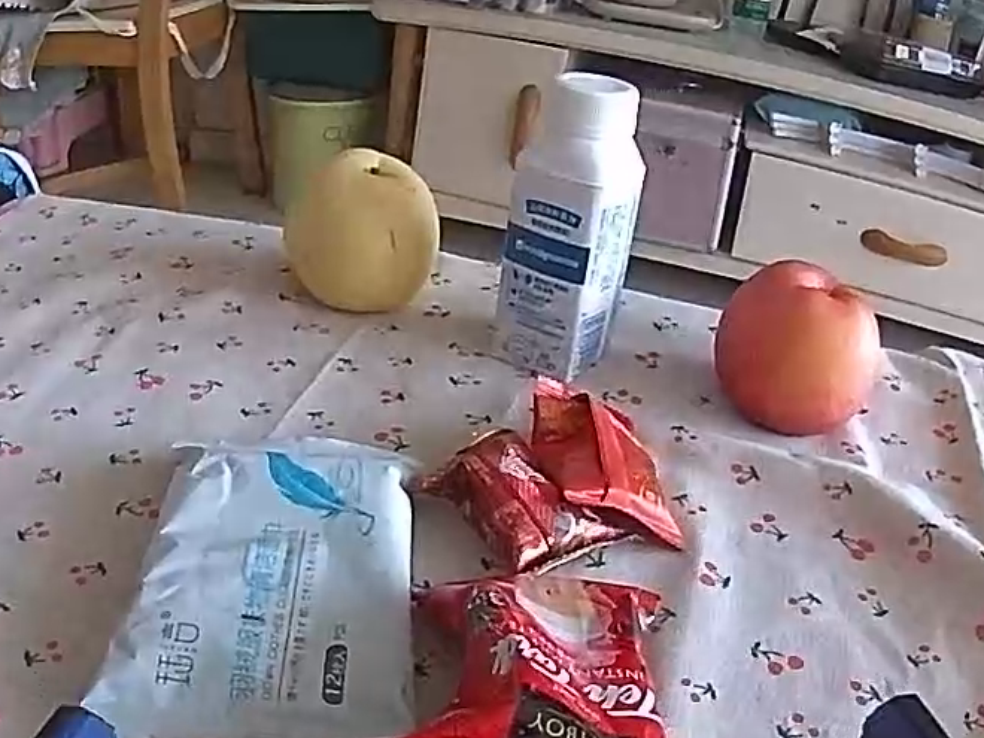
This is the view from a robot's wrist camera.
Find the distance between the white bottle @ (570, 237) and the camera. 15.1 inches
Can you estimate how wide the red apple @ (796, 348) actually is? 3.0 inches
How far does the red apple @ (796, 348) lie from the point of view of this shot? 15.0 inches
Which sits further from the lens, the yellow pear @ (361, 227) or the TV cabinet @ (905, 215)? the TV cabinet
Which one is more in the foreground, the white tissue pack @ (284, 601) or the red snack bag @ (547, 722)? the red snack bag
